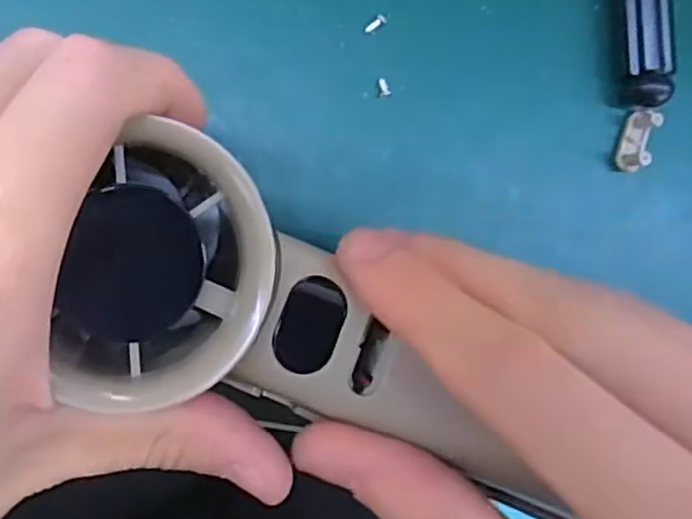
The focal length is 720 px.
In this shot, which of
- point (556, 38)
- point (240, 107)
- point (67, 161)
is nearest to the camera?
point (67, 161)

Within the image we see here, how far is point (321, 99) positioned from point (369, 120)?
0.015m

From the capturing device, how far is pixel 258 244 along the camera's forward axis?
0.479 feet

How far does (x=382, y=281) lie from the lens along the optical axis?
0.500 ft

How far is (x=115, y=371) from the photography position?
145 mm

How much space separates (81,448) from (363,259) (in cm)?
7.0

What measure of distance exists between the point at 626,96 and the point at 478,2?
52mm

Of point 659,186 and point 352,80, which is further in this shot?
point 659,186

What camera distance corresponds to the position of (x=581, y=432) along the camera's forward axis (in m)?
0.129

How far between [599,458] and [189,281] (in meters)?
0.080

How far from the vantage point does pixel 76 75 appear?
0.387ft

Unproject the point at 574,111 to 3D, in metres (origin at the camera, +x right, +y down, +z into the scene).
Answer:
(0.067, -0.045, 0.221)

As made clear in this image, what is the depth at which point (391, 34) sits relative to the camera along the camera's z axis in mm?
206

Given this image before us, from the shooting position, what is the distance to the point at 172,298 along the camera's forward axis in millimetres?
147

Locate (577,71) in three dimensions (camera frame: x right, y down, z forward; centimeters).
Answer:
(6.8, -5.7, 22.0)

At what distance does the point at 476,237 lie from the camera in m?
0.213

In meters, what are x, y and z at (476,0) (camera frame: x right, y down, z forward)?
(0.038, -0.076, 0.211)

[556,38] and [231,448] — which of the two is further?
[556,38]

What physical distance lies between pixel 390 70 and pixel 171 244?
0.307 feet

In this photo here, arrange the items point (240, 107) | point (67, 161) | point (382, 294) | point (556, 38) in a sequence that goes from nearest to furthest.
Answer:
1. point (67, 161)
2. point (382, 294)
3. point (240, 107)
4. point (556, 38)

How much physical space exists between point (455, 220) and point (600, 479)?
3.81 inches

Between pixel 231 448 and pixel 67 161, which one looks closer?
pixel 67 161

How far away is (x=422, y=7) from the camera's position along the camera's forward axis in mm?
207
